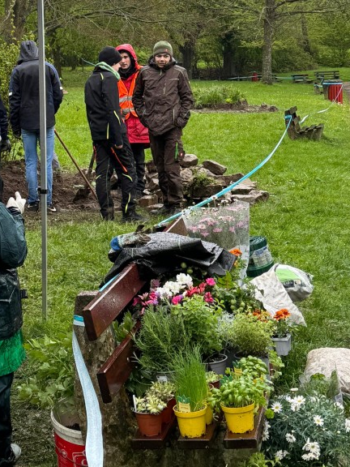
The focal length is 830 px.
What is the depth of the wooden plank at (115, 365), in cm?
386.3
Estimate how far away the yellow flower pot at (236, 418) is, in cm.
379.9
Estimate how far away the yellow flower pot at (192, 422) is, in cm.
380.5
